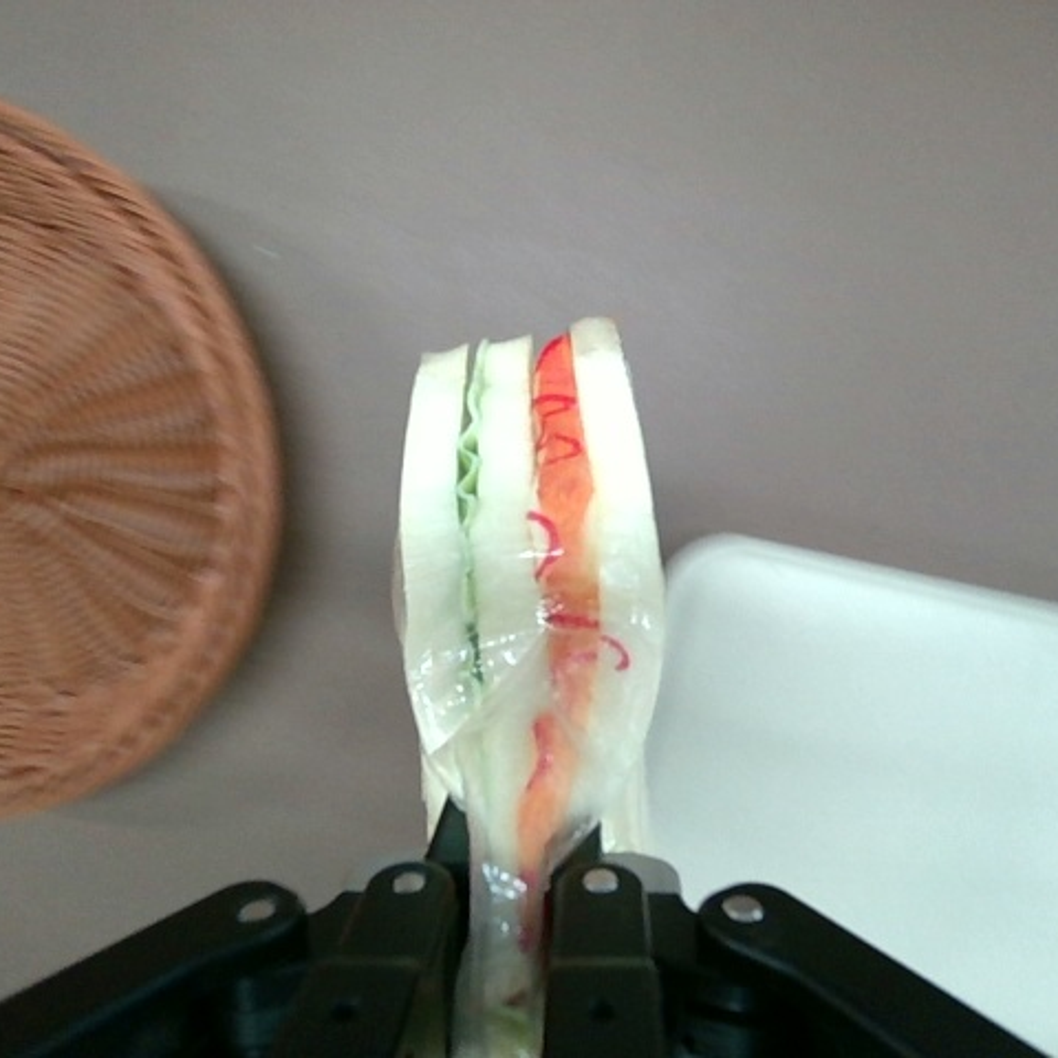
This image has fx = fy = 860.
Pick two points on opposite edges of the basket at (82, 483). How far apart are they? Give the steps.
Real size ~ 25.4 cm
Edge pixels: (81, 146), (81, 794)
Size in pixels = 794 - 146 = 648 px
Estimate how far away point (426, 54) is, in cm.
37.1
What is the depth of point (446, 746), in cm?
14.2
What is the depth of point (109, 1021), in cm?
9.0
